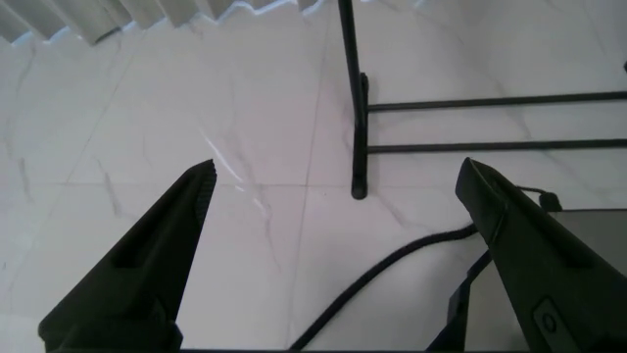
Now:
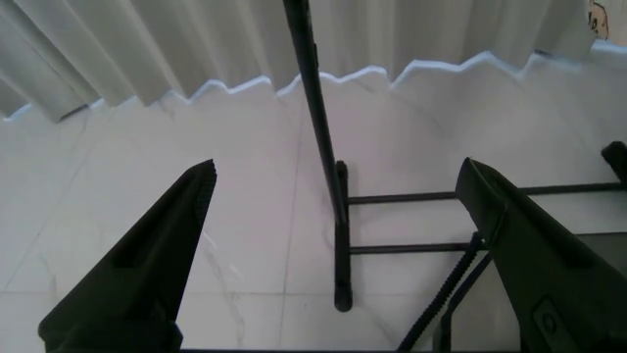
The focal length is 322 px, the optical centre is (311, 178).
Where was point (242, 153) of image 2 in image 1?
[268, 69]
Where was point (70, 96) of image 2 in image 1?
[104, 19]
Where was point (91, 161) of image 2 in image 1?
[128, 78]
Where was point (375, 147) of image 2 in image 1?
[396, 62]
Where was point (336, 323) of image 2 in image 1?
[352, 209]
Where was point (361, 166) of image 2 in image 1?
[383, 77]
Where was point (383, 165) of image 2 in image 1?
[403, 77]
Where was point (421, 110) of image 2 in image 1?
[445, 26]
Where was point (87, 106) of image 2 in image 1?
[120, 28]
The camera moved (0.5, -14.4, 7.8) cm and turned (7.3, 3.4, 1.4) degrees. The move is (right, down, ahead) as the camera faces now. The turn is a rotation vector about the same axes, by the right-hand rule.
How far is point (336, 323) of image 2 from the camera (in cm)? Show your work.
Match in image 1: (352, 209)
Lens distortion: small
Without the rotation = (352, 209) rotated by (-7.3, -3.4, -1.4) degrees = (335, 250)
Shift in y = 250 - 323 = -73 px
Pixels from centre = 250 - 178 = 72 px
Depth = (focal length * move down - pixels from centre * move ahead) / shift = (322 * (-14.4) - 72 * 7.8) / (-73) = (-4636.8 - 561.6) / (-73) = -5198.4 / (-73) = 71.2 cm
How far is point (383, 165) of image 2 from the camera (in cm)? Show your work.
Match in image 1: (403, 77)
Lens distortion: small
Without the rotation = (403, 77) rotated by (-7.3, -3.4, -1.4) degrees = (378, 120)
Shift in y = 120 - 165 = -45 px
Pixels from centre = 120 - 178 = -58 px
Depth = (focal length * move down - pixels from centre * move ahead) / shift = (322 * (-14.4) - (-58) * 7.8) / (-45) = (-4636.8 - (-452.4)) / (-45) = -4184.4 / (-45) = 93.0 cm
